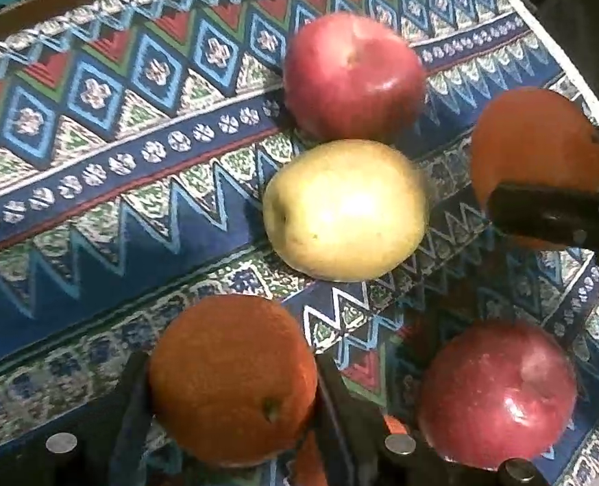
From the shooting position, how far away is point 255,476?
15.8 cm

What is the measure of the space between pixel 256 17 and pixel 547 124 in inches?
7.01

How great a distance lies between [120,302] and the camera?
0.17m

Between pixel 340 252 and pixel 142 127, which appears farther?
pixel 142 127

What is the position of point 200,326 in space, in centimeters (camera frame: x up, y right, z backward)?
(-2.1, -2.4, -10.0)

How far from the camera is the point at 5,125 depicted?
0.16m

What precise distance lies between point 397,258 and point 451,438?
3.08 inches

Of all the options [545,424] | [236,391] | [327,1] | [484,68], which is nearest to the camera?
[236,391]

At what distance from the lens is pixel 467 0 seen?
0.32m

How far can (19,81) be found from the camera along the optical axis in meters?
0.16

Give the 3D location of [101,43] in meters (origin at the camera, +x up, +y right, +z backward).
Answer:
(0.106, -0.098, -0.183)

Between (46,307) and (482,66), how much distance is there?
34.4 cm

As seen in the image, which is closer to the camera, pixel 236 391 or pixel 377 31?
pixel 236 391

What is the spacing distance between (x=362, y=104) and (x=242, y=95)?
0.07 m

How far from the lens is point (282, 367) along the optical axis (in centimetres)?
9.6

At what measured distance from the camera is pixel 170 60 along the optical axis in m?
0.20

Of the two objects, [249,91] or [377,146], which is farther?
[249,91]

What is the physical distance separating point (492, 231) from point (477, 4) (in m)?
0.23

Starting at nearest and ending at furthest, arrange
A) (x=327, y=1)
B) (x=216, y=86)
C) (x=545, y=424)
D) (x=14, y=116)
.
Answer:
1. (x=545, y=424)
2. (x=14, y=116)
3. (x=216, y=86)
4. (x=327, y=1)

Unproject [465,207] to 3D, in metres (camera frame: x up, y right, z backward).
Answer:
(0.022, 0.104, -0.248)

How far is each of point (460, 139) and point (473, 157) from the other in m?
0.13

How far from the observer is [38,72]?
0.17 metres

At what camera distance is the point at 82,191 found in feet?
0.57
